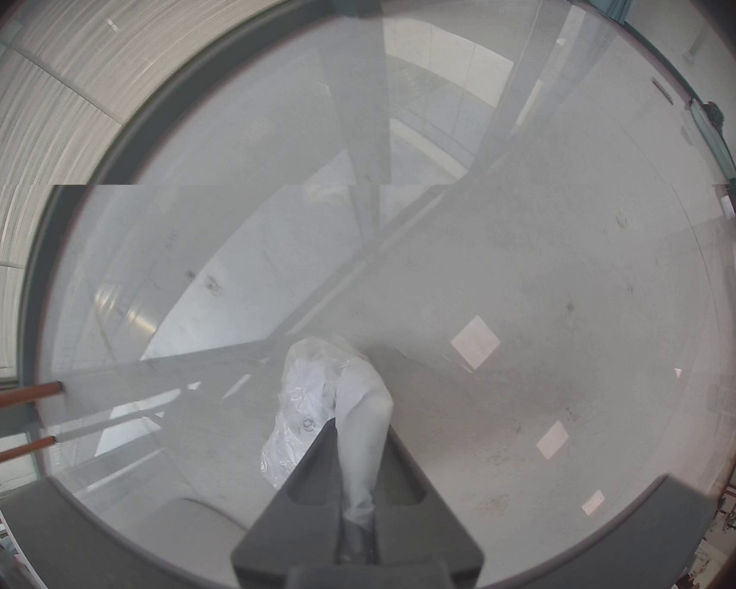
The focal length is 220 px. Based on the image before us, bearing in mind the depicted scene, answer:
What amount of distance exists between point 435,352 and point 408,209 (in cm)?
10.6

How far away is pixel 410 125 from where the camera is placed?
177mm

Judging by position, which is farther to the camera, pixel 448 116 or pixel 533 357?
pixel 448 116

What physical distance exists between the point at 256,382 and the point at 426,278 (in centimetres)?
15.0

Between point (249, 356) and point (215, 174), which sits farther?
point (215, 174)

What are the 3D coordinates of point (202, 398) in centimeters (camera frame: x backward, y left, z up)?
(-15.4, 14.4, -8.9)

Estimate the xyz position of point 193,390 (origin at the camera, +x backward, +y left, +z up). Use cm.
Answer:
(-15.6, 15.5, -8.4)

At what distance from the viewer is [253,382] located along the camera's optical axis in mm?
154

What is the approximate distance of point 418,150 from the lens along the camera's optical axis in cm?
17.2

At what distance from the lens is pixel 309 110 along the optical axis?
0.618 feet

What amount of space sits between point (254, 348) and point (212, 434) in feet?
0.31

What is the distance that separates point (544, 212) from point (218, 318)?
28.6 cm

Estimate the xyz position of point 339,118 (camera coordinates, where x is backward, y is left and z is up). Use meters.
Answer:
(-0.184, 0.026, 0.170)

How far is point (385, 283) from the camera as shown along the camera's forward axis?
157 mm

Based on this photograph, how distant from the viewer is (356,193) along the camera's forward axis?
0.17m

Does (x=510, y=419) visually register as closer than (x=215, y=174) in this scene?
Yes

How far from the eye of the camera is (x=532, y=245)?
0.499ft

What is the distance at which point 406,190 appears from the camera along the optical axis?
0.545ft

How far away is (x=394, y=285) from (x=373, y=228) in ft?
0.15

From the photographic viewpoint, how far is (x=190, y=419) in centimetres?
15.2

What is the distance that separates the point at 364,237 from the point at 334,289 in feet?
0.14
